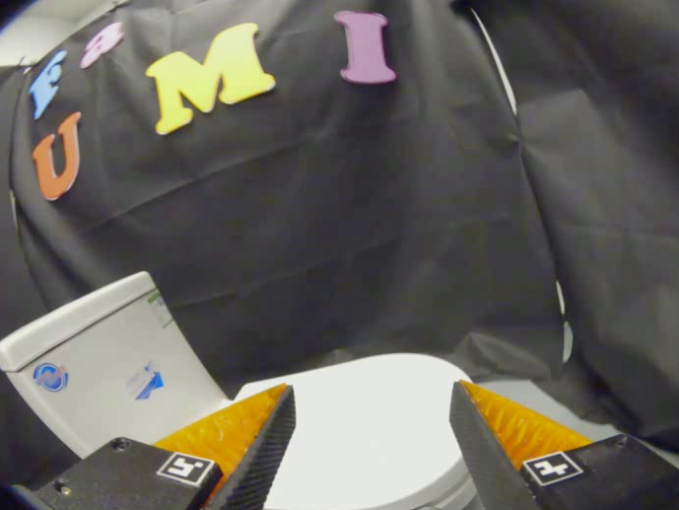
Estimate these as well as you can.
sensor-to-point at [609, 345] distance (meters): 0.561
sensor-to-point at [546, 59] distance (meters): 0.479
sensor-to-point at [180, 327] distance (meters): 1.043
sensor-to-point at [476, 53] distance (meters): 0.664
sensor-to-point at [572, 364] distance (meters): 0.775
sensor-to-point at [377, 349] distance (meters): 1.098
